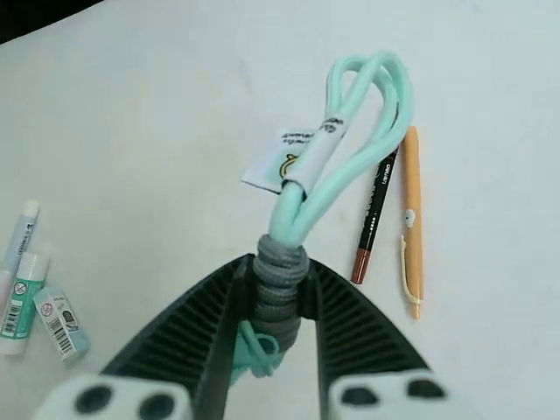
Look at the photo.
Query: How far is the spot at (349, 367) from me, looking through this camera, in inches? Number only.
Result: 3.5
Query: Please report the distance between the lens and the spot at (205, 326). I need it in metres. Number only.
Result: 0.100
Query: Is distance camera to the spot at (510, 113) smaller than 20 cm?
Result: no
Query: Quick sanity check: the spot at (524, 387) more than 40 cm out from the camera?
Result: no
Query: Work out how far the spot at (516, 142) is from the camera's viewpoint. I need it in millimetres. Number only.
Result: 311
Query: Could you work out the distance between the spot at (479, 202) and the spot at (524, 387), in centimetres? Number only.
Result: 13.5
